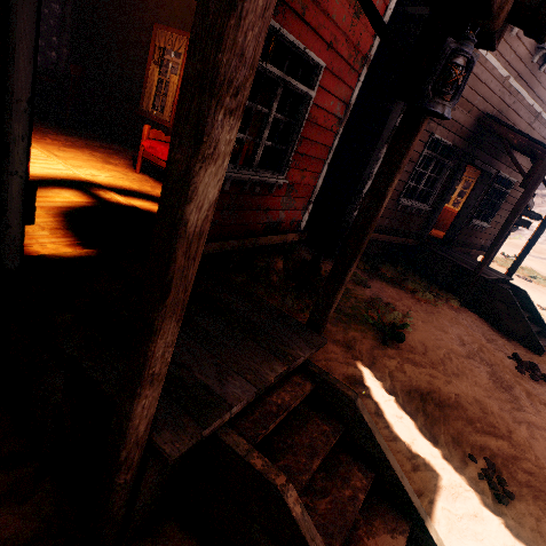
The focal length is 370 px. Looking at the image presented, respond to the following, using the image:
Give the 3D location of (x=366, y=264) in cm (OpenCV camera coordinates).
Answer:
(213, -16, 861)

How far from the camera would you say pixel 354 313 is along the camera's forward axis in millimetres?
5917

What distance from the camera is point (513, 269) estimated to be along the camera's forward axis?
1020 cm

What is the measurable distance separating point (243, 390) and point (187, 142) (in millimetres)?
1656

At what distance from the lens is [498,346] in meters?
7.50

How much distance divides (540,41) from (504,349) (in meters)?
6.67

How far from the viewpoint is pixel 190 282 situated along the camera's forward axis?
1338 millimetres

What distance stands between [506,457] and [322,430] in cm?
296

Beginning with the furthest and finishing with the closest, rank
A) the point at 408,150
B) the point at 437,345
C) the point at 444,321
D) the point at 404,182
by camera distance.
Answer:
the point at 404,182
the point at 444,321
the point at 437,345
the point at 408,150

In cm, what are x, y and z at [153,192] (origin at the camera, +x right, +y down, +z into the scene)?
(-188, -123, 571)

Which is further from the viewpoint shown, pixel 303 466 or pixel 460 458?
pixel 460 458

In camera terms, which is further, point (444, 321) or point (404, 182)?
point (404, 182)

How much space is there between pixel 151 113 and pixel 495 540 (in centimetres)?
872

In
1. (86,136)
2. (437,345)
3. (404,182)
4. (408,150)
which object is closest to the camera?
(408,150)

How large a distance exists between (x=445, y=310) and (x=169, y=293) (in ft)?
25.2

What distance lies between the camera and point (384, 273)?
8855mm

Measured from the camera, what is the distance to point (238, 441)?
6.65 ft

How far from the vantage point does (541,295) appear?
15.9m

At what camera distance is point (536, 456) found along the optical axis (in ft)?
15.0

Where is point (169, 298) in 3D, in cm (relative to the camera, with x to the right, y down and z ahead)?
(-37, 9, 128)

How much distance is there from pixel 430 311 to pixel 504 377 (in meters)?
1.73

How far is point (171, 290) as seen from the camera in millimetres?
1264

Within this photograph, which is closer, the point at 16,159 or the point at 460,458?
the point at 16,159
